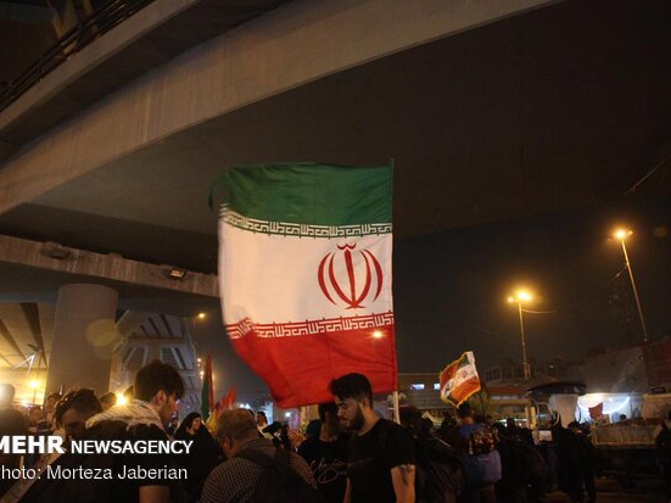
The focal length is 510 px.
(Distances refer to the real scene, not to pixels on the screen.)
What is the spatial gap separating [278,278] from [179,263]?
40.2 feet

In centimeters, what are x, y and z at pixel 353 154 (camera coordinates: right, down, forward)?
(36, -190, 989)

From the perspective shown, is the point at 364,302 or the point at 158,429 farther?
the point at 364,302

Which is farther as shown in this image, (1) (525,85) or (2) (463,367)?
(2) (463,367)

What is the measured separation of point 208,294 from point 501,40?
1139 cm

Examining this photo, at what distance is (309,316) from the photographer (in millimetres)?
3968

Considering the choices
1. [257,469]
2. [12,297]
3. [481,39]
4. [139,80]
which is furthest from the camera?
[12,297]

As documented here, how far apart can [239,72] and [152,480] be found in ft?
23.8

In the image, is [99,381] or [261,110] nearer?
[261,110]

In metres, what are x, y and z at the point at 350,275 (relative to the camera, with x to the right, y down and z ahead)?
(0.12, 0.19, 4.04)

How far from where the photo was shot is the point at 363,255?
13.4 ft

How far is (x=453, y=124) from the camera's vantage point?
29.4 ft

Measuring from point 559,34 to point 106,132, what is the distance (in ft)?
27.5

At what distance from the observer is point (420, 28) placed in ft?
23.2

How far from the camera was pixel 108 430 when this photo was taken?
9.20ft

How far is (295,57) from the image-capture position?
8.03 metres

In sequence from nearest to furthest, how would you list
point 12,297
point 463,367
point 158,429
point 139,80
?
point 158,429
point 139,80
point 463,367
point 12,297

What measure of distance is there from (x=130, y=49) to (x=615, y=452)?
15505 millimetres

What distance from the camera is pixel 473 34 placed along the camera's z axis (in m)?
6.85

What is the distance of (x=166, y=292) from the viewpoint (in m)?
15.5

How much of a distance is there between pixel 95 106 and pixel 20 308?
16658 millimetres

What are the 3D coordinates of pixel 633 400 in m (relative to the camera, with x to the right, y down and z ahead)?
(21.80, 10.86, 36.75)

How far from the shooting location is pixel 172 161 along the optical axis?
994cm
